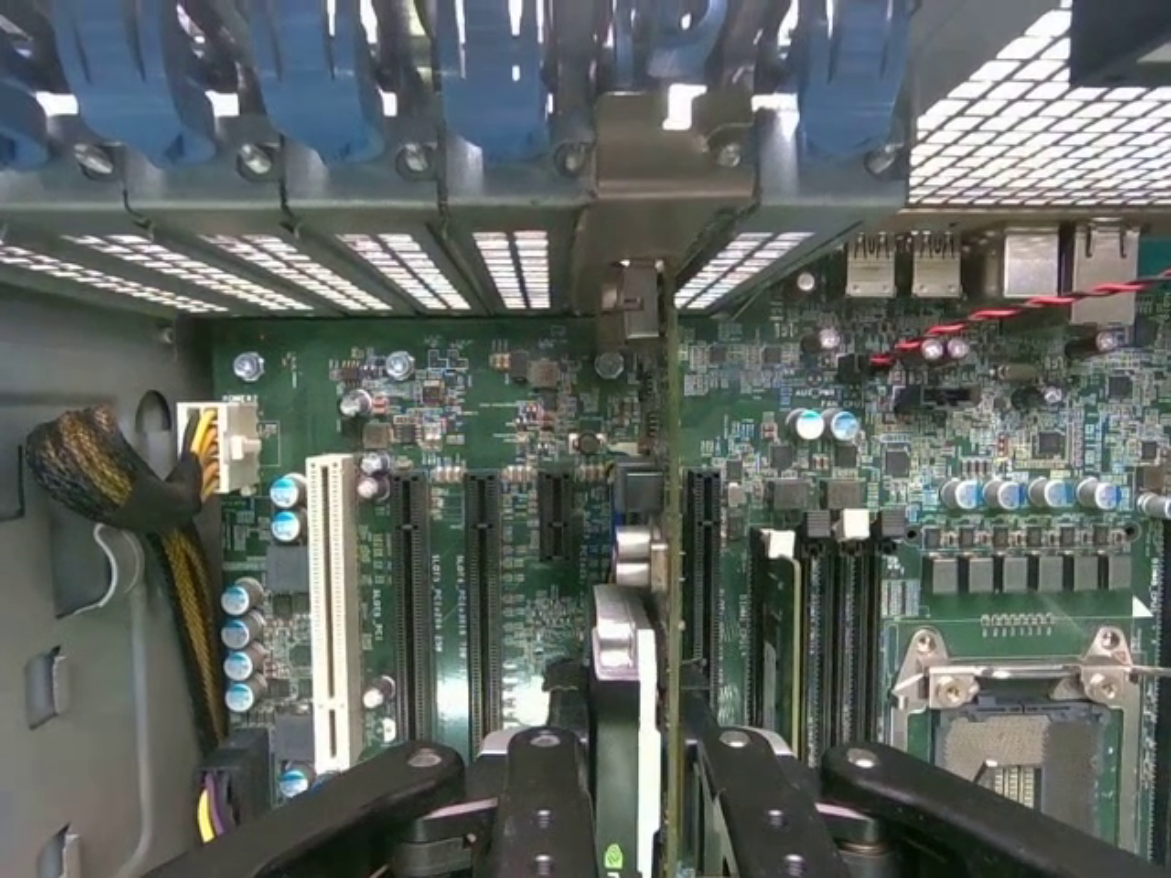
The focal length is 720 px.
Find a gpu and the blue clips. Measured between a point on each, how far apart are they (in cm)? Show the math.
Gpu: at (626, 686), depth ≈ 12.1 cm
Blue clips: at (494, 85), depth ≈ 8.0 cm
Offset in the image plane ≈ 8.3 cm
Depth offset = 12.1 - 8.0 = 4.1 cm
Distance = √(offset in the image plane² + depth offset²) = √(8.3² + 4.1²) = 9.3 cm
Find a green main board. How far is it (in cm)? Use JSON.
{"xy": [533, 476], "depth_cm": 20.4}
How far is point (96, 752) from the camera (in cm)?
15.9
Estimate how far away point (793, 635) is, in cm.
19.1
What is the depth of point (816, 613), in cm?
20.6
